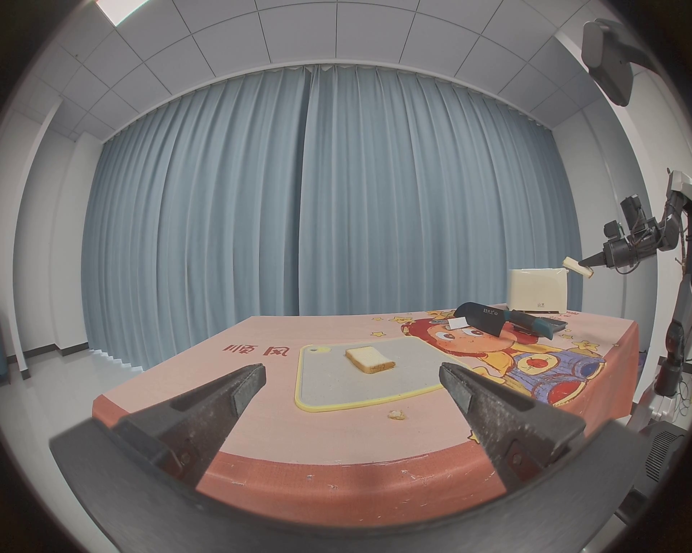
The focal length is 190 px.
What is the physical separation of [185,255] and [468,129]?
2.564 m

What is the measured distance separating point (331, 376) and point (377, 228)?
1068 mm

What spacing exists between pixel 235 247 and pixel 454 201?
159.4 centimetres

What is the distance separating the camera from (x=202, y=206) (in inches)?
44.67

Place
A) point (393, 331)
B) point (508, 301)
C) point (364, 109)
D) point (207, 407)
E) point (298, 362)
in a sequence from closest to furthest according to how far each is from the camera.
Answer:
1. point (207, 407)
2. point (298, 362)
3. point (393, 331)
4. point (508, 301)
5. point (364, 109)

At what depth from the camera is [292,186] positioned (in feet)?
3.757

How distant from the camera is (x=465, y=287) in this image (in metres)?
1.251

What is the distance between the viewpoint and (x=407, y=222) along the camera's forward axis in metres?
1.206

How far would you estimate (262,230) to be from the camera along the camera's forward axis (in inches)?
45.15

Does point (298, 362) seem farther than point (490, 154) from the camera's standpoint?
No

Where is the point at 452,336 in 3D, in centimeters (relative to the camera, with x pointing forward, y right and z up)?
(40.3, 25.6, -14.3)

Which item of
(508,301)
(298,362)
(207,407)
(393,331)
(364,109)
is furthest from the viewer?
(364,109)

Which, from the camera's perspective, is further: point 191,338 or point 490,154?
point 490,154

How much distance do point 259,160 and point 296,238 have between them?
66.3cm

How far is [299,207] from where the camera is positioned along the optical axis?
115.5 centimetres

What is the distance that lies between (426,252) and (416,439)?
1.218 m

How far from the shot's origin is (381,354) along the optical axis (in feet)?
1.004

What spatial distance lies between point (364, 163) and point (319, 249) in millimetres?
680

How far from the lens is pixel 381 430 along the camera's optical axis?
0.499ft

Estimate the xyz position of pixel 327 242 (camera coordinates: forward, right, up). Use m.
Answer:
(1.183, -0.113, 0.216)

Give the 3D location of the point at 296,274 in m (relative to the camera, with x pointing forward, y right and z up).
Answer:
(1.160, -0.306, 0.013)

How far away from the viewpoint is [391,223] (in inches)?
47.10
